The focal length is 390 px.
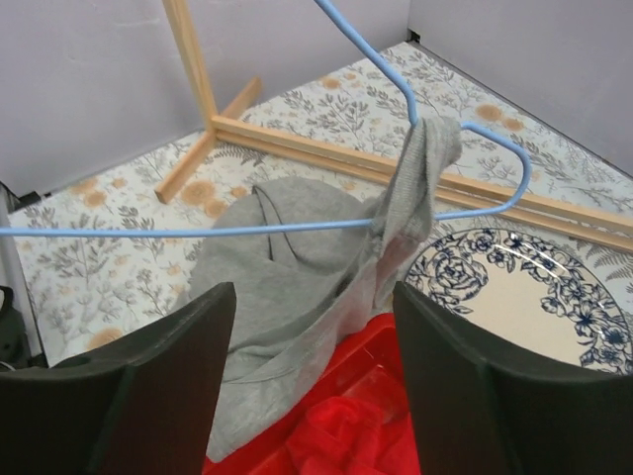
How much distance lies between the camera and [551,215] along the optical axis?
44.0cm

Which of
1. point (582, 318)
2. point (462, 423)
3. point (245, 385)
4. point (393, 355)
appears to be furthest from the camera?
point (582, 318)

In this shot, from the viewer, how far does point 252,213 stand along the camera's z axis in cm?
44.3

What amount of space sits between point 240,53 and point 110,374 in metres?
0.64

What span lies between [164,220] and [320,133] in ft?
0.84

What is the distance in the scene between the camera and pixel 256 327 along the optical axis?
0.37m

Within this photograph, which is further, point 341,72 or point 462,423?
point 341,72

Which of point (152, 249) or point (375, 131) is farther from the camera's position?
point (375, 131)

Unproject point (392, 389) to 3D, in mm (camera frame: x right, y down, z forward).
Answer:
(70, 138, 362)

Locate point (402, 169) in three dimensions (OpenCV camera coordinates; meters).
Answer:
(0.038, -0.032, 0.173)

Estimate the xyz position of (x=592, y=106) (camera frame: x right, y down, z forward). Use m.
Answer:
(0.384, -0.188, 0.534)

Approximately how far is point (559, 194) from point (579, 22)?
22.9 cm

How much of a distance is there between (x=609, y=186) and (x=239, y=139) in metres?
0.50

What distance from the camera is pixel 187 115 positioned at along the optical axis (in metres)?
0.64

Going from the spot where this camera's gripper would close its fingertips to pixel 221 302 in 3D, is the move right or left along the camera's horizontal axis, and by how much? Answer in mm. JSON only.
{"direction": "left", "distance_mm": 30}

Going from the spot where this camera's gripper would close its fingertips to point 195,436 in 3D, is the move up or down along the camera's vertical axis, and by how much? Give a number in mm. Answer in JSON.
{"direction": "down", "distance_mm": 32}

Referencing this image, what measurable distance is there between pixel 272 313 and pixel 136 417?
0.32 metres

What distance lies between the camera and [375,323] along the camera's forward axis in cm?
32.3

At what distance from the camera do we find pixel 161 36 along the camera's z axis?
531 mm

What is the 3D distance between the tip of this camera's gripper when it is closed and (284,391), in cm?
15.7

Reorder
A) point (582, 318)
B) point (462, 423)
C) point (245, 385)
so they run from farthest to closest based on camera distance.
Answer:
point (582, 318), point (245, 385), point (462, 423)

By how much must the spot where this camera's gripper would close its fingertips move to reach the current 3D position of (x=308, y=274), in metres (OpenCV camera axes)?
(-0.008, 0.015, 0.260)

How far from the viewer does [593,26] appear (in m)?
0.49

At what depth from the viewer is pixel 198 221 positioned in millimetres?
496

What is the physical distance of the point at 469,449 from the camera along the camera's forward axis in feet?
0.25

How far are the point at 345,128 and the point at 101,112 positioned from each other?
1.172 feet

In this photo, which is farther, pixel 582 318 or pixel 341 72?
pixel 341 72
